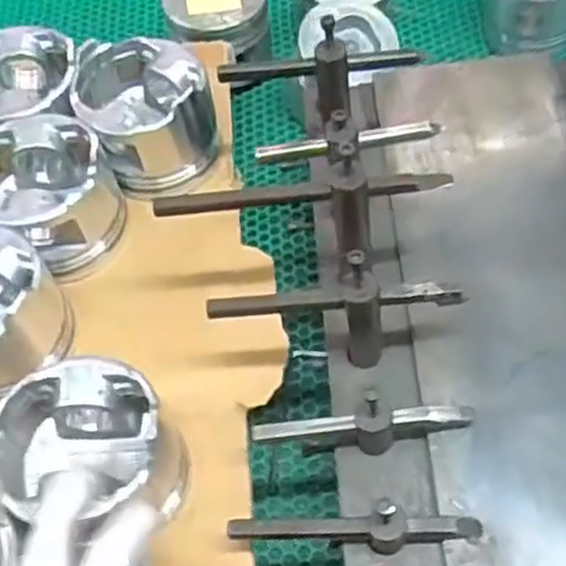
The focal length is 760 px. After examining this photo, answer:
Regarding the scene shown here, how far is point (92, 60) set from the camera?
0.612 metres

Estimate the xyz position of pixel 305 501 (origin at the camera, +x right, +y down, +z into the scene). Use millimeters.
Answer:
(17, 169, 581)

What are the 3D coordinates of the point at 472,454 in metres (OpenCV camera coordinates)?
(0.114, 0.104, 0.451)

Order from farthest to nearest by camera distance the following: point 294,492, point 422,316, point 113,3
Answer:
point 113,3, point 294,492, point 422,316

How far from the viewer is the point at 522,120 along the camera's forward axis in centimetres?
60.2

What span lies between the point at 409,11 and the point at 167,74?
0.499 metres

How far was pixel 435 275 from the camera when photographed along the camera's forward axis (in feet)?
1.743

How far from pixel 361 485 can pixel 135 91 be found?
37.9 cm

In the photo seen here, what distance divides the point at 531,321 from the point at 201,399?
0.228 m

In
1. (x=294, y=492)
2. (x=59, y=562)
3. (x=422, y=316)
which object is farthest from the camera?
(x=294, y=492)

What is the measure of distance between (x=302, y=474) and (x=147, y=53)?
356mm

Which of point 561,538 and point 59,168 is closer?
point 561,538

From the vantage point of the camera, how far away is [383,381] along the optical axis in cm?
49.8

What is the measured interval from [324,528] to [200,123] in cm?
33.0

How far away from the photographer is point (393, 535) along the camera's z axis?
41.1 centimetres

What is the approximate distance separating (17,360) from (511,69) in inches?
17.36

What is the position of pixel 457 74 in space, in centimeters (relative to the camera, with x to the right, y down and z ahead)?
(14.2, -17.0, 62.6)

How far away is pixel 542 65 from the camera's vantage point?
63.0 centimetres

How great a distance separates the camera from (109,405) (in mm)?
458

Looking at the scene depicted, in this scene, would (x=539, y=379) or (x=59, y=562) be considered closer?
(x=59, y=562)

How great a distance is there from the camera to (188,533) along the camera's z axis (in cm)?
47.3

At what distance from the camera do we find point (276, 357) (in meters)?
0.545

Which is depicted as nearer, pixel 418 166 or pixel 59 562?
pixel 59 562
